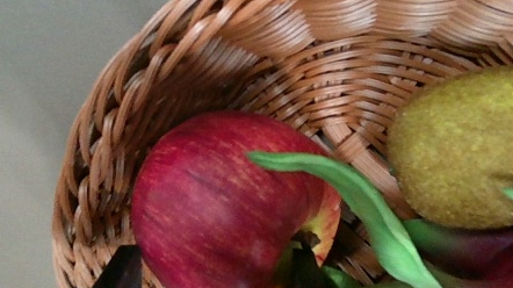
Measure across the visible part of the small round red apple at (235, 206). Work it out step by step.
Physical size ≈ 6.4 cm
Opposite edges: (162, 284), (303, 135)
Size in pixels = sqrt((303 - 162)^2 + (284 - 135)^2) = 205 px
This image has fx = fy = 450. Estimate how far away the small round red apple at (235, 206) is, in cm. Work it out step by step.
Distance from the camera = focal length * physical size / size in pixels = 450 * 6.4 / 205 = 14.0 cm
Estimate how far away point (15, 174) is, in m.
0.227
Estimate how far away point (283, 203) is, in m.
0.135
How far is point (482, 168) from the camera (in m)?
0.132
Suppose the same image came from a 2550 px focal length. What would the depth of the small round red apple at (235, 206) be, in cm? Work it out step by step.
Distance from the camera = focal length * physical size / size in pixels = 2550 * 6.4 / 205 = 79.6 cm
